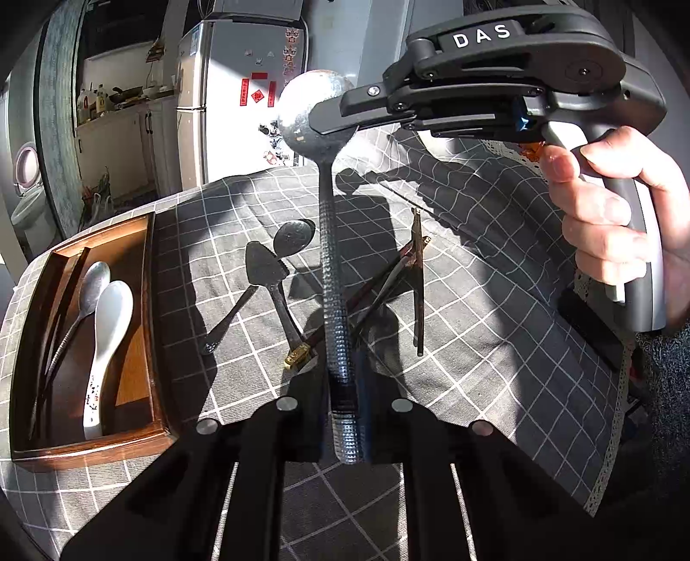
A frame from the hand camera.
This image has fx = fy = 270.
Straight-line distance, the surface at [406, 143] to the surface at [289, 408] in metres?
Answer:
Approximately 0.463 m
Compared to the surface at [289, 408], how much farther from the lens is the surface at [161, 338] in metres?
Answer:
Approximately 0.099 m
For this image, is the surface at [368, 427] less than 0.1 m away from the camera? Return a boolean.
Answer:
True
Along the viewing direction, how far away is the surface at [291, 411] in metres?
Answer:
Approximately 0.074 m
Tell me whether the surface at [406, 143] is closer to the camera than the surface at [389, 98]. Return a boolean.
Answer:
False
the depth at the surface at [265, 177] in metres?
Answer:
Approximately 0.398 m
